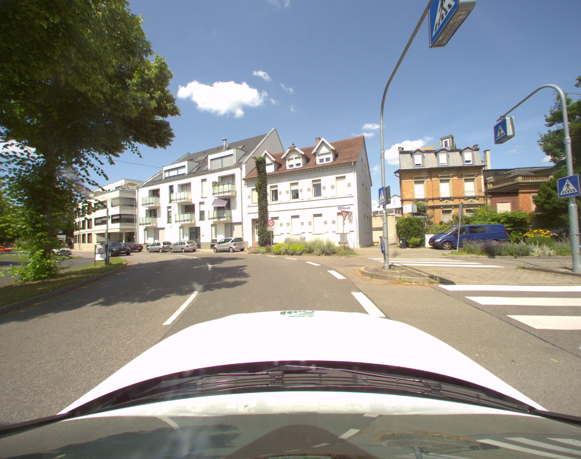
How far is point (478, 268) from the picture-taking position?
8.04 m

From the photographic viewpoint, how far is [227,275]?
8029 mm

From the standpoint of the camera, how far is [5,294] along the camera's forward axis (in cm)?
605

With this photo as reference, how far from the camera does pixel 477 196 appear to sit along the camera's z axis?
22591 mm

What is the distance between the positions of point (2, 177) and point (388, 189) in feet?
44.2

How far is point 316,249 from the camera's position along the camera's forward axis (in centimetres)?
1579

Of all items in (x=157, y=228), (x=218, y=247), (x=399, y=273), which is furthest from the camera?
(x=157, y=228)

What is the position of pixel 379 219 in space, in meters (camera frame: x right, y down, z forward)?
(17.10, -1.66, 43.85)

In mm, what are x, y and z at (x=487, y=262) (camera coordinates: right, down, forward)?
(8320, 1468, 9395)

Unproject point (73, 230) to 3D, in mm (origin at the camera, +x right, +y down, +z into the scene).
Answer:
(-8743, 81, 8584)

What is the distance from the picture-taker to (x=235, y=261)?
42.5ft

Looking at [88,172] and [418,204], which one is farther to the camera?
[418,204]

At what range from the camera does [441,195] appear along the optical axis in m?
22.9

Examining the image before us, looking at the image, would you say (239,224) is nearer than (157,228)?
Yes

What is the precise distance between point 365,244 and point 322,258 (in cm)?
1326

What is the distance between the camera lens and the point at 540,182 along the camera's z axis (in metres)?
21.9

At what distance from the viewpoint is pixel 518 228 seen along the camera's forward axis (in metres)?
17.9

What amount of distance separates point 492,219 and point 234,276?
22.6m

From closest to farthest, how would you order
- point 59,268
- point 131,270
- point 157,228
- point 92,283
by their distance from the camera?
point 92,283
point 59,268
point 131,270
point 157,228

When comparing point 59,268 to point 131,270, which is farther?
point 131,270

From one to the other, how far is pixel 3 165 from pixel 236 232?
791 inches

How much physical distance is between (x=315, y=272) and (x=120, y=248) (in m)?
25.2

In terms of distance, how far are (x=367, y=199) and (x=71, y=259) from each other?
2695 centimetres
